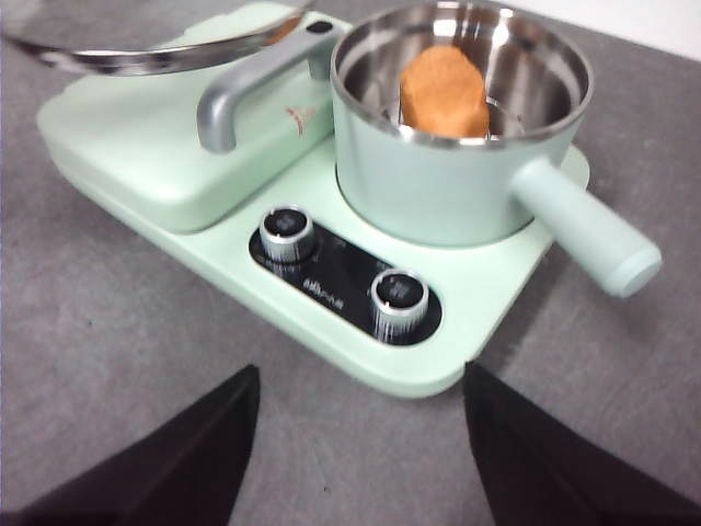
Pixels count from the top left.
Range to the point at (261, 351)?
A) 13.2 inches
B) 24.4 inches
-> A
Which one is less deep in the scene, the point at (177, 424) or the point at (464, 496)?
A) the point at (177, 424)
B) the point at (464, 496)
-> A
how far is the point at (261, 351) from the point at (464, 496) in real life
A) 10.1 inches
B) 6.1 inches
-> B
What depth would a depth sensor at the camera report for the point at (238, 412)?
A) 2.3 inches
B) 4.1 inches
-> B
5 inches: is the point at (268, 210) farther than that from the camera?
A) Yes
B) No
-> A
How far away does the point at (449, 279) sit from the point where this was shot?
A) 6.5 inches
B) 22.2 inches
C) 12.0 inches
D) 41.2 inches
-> C
